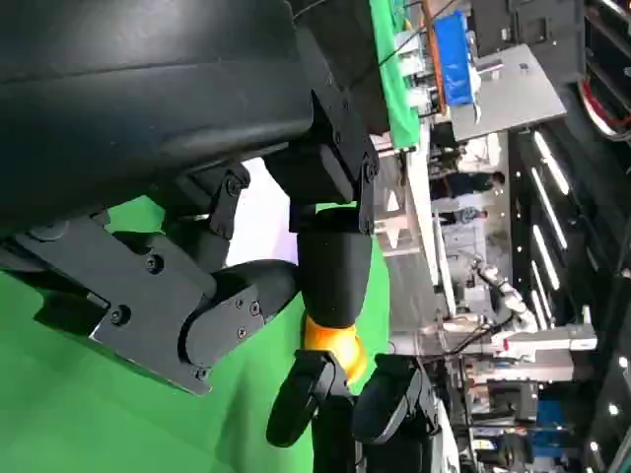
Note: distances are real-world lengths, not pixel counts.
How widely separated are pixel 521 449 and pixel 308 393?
3548 millimetres

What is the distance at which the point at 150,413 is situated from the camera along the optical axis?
0.187m

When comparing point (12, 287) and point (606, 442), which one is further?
point (606, 442)

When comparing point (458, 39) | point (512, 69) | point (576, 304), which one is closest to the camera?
point (458, 39)

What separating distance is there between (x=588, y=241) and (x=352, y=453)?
6.180 m

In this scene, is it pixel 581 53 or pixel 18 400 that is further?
pixel 581 53

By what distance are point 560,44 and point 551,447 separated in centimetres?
498.4

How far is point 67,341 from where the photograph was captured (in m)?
0.155

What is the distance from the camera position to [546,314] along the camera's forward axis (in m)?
5.447

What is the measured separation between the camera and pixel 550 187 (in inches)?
209.03

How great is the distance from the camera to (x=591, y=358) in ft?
16.879

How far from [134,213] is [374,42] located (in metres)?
0.893

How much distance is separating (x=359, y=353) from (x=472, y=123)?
3.888 ft

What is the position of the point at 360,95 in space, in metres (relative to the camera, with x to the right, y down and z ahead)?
(0.105, -0.383, 1.034)

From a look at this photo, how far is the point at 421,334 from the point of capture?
2665 millimetres

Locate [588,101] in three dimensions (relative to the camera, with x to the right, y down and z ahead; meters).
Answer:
(3.487, -1.786, 5.008)

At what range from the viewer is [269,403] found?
29.0cm

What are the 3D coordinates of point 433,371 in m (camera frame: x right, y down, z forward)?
(0.849, 1.009, 2.924)

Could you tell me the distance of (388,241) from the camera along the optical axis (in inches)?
100.44

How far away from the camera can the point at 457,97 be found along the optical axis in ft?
3.549

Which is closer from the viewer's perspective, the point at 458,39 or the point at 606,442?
the point at 458,39

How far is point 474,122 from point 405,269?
2.351m

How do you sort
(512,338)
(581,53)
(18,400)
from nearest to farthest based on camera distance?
(18,400) < (581,53) < (512,338)
